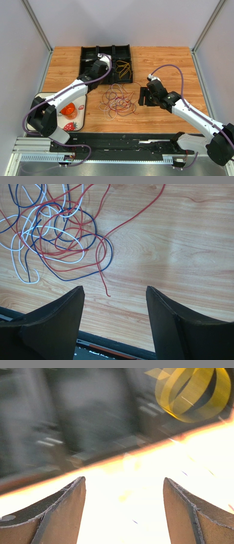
Prompt: Is the point at (8, 424) in front of the point at (180, 533), as seen from the camera? Answer yes or no.
Response: no

Prompt: The point at (189, 414) — depth?
Response: 29 centimetres

Prompt: I want to know how far the point at (135, 504) is from the camera.
Response: 29 centimetres

Prompt: what depth is the point at (51, 406) at
Response: 29 centimetres

Prompt: Guess how far the point at (8, 420) is from the lens.
Response: 29 centimetres

